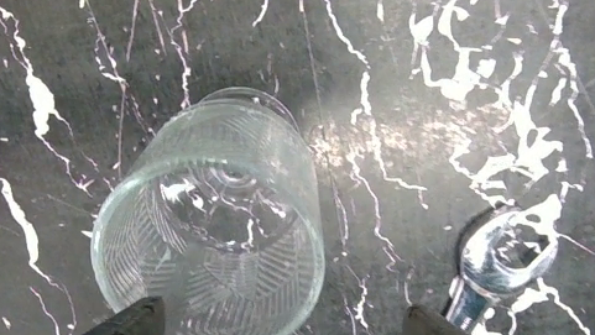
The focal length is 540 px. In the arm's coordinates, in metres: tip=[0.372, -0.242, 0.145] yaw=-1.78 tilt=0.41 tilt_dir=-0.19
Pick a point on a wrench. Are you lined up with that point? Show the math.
Wrench: pixel (486, 281)
Going straight down, the gripper lands at: (282, 270)
Error right in the picture ≈ 0.105 m
Error up in the picture ≈ -0.056 m
Picture right, in the arm's axes = (cos(yaw), sin(yaw)) = (cos(-1.78), sin(-1.78)) = (-0.208, -0.978)
Picture up, in the arm's axes = (-sin(yaw), cos(yaw)) = (0.978, -0.208)
Move = error right * picture right + error up * picture up = 0.105 * (-0.208, -0.978) + (-0.056) * (0.978, -0.208) = (-0.077, -0.091) m
Target = tip + move = (0.372, -0.242) + (-0.077, -0.091) = (0.295, -0.333) m
Distance to move = sqrt((-0.077)^2 + (-0.091)^2) = 0.119 m
Lined up (within 0.02 m)? 0.119 >= 0.02, so no
